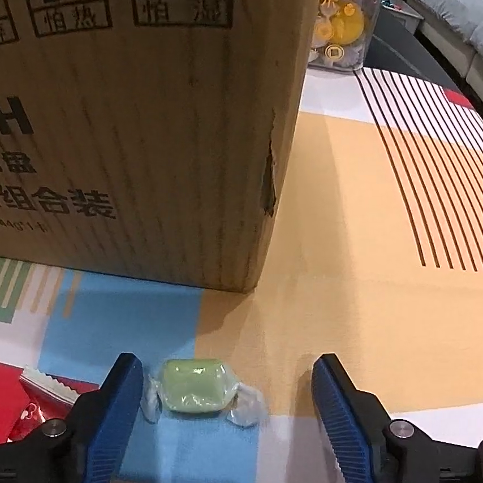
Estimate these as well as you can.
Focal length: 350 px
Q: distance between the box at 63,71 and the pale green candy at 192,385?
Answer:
0.101 m
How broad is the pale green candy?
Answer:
0.027 m
